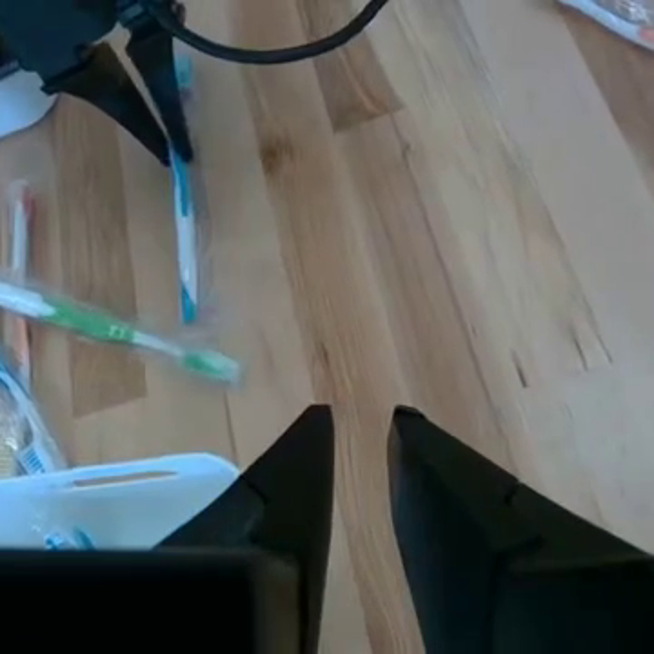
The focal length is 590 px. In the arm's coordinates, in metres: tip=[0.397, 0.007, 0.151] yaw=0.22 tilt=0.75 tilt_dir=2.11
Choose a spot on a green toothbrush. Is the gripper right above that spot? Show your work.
Green toothbrush: pixel (60, 311)
Where the gripper would land: (438, 495)
Error right in the picture ≈ -0.204 m
Error up in the picture ≈ 0.106 m
Picture right, in the arm's axes = (cos(yaw), sin(yaw)) = (cos(0.22), sin(0.22)) = (0.976, 0.218)
Picture up, in the arm's axes = (-sin(yaw), cos(yaw)) = (-0.218, 0.976)
Move = error right × picture right + error up × picture up = -0.204 × (0.976, 0.218) + 0.106 × (-0.218, 0.976) = (-0.222, 0.059) m
Target = tip + move = (0.397, 0.007) + (-0.222, 0.059) = (0.175, 0.066) m
Length of the move = √((-0.222)² + 0.059²) = 0.230 m
Lined up (within 0.02 m)? 0.230 ≥ 0.02, so no
